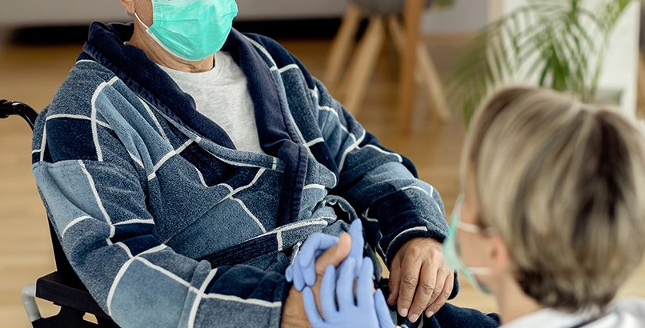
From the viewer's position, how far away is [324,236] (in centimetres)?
127

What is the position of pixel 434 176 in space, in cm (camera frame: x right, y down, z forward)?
(37, 4, 353)

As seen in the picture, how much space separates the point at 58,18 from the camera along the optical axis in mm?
5493

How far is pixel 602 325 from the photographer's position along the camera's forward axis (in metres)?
0.98

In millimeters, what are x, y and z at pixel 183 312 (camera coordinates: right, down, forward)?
(-167, 178, 1277)

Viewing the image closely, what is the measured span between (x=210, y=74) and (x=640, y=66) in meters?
2.78

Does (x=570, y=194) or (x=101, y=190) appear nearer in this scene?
(x=570, y=194)

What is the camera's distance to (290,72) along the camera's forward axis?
1681mm

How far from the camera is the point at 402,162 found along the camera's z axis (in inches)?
67.2

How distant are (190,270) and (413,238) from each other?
1.21ft

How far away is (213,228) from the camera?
147cm

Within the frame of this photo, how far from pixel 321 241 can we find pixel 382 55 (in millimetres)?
4071

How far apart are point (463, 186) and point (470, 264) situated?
0.26ft

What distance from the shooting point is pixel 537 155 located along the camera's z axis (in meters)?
0.91

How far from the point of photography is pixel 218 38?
159 cm

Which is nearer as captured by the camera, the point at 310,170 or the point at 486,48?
the point at 310,170

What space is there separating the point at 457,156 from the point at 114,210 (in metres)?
2.53

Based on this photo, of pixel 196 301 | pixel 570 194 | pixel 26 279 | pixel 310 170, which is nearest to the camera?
pixel 570 194

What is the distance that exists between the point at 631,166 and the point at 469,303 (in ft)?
5.86

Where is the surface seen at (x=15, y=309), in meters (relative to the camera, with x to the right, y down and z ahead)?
(-0.77, 0.37, 2.68)

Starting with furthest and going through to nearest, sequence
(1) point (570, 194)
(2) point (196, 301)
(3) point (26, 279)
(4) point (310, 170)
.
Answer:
(3) point (26, 279) > (4) point (310, 170) > (2) point (196, 301) > (1) point (570, 194)

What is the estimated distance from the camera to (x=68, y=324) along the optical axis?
1.44 meters

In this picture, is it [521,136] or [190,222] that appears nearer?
[521,136]
